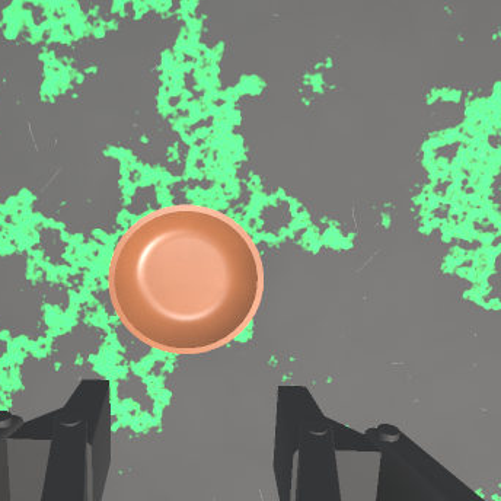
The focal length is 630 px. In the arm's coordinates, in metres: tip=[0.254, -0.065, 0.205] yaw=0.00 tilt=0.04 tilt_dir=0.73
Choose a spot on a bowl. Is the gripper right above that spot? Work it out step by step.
Bowl: pixel (185, 278)
Spot straight below the gripper: (186, 265)
Error right in the picture: about 0.000 m
Error up in the picture: about -0.006 m
Picture right, in the arm's axes = (cos(yaw), sin(yaw)) = (cos(0.00), sin(0.00)) = (1.000, 0.000)
Picture up, in the arm's axes = (-sin(yaw), cos(yaw)) = (0.000, 1.000)
Move = error right * picture right + error up * picture up = 0.000 * (1.000, 0.000) + (-0.006) * (0.000, 1.000) = (0.000, -0.006) m
New position = tip + move = (0.254, -0.065) + (0.000, -0.006) = (0.254, -0.071) m
Length of the move = sqrt(0.000^2 + (-0.006)^2) = 0.006 m
Lined up (within 0.02 m)? 0.006 < 0.02, so yes
